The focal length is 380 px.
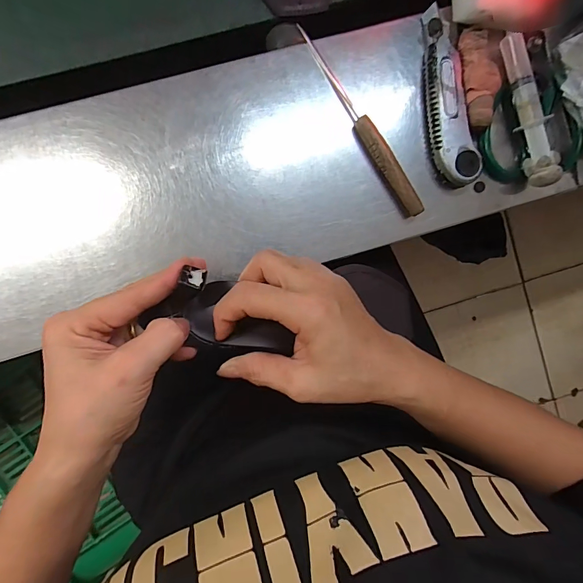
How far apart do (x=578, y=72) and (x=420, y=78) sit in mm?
144

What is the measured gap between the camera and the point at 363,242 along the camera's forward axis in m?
0.361

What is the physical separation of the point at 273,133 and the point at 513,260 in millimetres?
1201

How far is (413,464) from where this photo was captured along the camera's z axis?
0.215 m

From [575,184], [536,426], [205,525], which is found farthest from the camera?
[575,184]

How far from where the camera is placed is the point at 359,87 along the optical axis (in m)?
0.354

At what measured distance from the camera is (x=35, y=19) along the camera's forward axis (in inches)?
13.73

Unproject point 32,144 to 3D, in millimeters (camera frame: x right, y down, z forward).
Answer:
(-223, -126, 330)

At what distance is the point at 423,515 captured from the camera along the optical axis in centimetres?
18.9

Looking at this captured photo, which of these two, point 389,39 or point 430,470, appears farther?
point 389,39

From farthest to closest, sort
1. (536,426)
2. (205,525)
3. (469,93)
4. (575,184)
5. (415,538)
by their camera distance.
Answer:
(575,184) → (469,93) → (536,426) → (205,525) → (415,538)

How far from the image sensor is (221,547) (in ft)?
0.629

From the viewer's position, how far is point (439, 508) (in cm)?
19.1

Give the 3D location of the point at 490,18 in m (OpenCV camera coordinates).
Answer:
(0.184, -0.252, 0.354)

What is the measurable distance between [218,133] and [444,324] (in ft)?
3.731

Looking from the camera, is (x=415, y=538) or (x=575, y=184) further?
(x=575, y=184)

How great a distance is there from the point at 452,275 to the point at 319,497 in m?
1.192

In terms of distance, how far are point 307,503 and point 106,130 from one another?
331 millimetres

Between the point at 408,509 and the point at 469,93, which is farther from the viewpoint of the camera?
the point at 469,93

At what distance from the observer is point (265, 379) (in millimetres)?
250

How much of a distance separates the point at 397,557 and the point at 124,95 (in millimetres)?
387

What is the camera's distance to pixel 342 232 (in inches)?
14.04

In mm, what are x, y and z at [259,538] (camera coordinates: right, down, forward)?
(-16, 125, 193)
